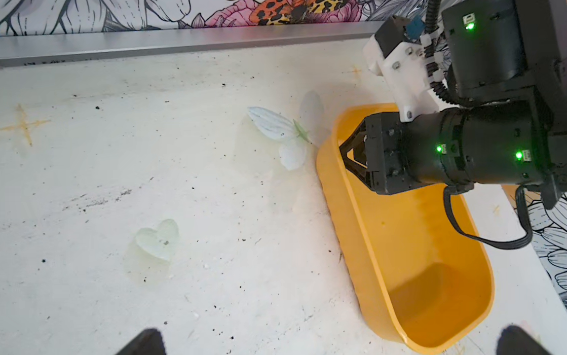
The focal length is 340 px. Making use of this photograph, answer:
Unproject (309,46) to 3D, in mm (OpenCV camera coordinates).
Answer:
(38, -171, 466)

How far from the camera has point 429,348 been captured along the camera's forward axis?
1.009 feet

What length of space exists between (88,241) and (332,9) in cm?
41.1

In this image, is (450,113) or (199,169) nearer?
(450,113)

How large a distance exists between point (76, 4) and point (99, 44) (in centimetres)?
3.9

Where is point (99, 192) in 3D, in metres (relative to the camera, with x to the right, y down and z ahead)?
(-0.150, 0.011, 0.314)

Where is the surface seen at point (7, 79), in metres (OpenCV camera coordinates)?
(-0.225, -0.077, 0.317)

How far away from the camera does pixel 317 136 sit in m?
0.421

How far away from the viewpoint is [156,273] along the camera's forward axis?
1.017 feet

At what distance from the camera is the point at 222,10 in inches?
16.37

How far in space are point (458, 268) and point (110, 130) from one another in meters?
0.406

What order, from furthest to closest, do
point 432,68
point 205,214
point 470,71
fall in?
point 205,214 → point 432,68 → point 470,71

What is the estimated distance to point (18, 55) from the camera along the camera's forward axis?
1.098 ft

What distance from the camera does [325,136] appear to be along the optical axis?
1.394 ft

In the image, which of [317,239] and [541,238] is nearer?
[317,239]

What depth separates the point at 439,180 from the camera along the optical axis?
10.41 inches

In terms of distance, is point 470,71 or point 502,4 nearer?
point 502,4

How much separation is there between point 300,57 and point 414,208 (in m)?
0.244

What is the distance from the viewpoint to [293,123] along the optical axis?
1.356 feet

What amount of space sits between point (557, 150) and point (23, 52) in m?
0.425

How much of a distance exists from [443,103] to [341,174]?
115 millimetres

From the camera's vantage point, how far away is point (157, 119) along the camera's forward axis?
35.3 centimetres

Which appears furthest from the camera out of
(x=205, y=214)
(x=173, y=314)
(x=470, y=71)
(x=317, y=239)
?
(x=317, y=239)
